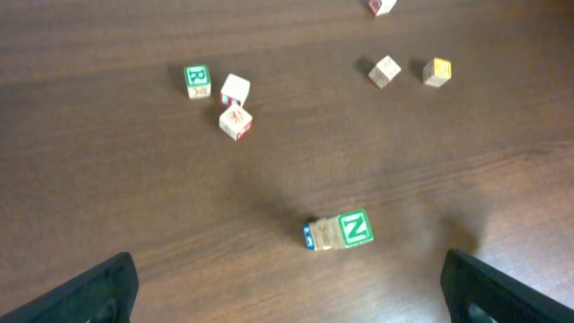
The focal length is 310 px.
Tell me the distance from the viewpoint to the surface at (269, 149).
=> Roughly 16.7 inches.
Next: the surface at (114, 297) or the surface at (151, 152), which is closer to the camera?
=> The surface at (114, 297).
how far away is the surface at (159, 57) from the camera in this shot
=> Roughly 17.0 inches.
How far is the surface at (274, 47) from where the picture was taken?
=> Roughly 18.7 inches.
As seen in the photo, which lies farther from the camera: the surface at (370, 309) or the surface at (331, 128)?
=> The surface at (331, 128).
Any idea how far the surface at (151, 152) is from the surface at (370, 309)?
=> Roughly 13.2 inches.
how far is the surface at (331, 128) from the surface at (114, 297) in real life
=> Roughly 15.5 inches.
